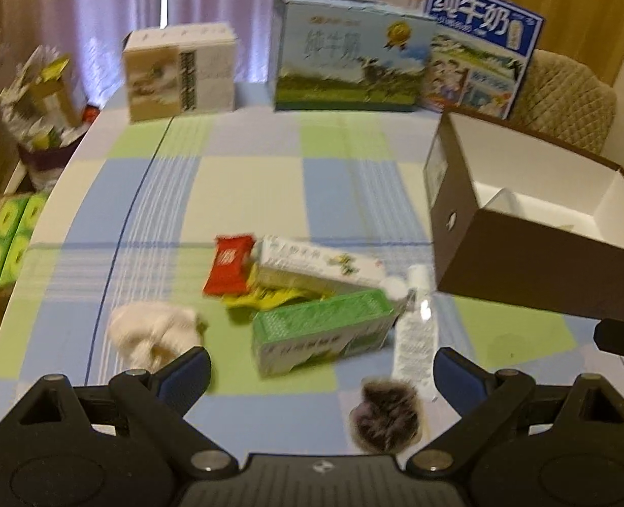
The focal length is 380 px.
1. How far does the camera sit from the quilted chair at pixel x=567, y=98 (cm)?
It's about 74.3 centimeters away.
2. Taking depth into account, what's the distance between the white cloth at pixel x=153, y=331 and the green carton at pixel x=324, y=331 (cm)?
Around 12.9 centimeters, point to point.
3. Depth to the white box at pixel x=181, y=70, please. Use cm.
Its depth is about 52.7 centimeters.
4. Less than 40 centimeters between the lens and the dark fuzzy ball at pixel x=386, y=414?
Yes
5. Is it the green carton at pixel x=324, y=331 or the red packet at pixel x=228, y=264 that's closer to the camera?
The green carton is closest.
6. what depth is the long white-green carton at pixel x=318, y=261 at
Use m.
Roughly 0.353 meters.
